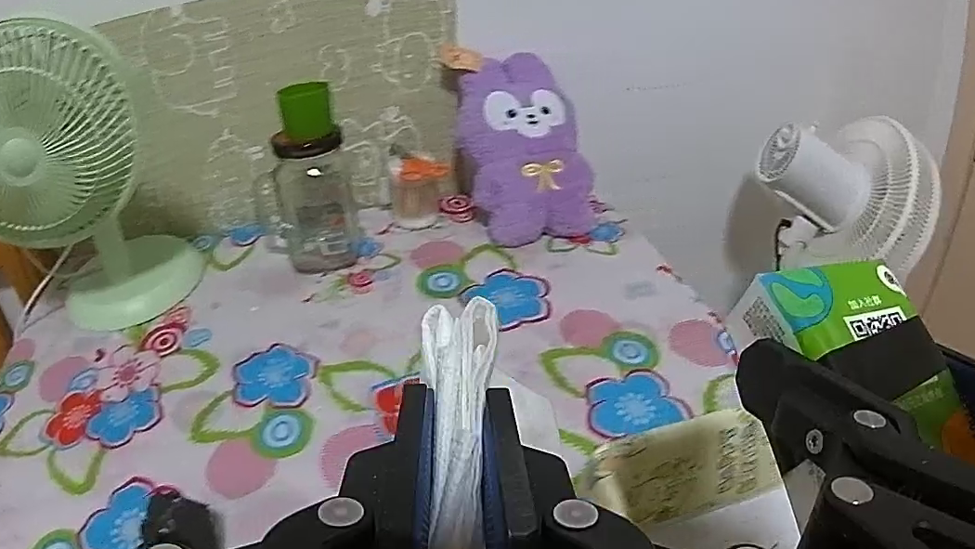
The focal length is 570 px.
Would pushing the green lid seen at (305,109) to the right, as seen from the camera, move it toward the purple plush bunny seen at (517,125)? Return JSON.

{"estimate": "yes"}

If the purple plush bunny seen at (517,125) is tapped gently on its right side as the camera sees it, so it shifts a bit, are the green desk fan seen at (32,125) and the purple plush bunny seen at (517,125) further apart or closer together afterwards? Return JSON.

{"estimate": "closer together"}

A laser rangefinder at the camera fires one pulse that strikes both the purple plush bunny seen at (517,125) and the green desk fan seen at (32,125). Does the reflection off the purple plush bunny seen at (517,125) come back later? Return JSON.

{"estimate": "yes"}

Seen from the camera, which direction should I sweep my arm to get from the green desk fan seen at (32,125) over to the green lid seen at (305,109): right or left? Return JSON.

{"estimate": "right"}

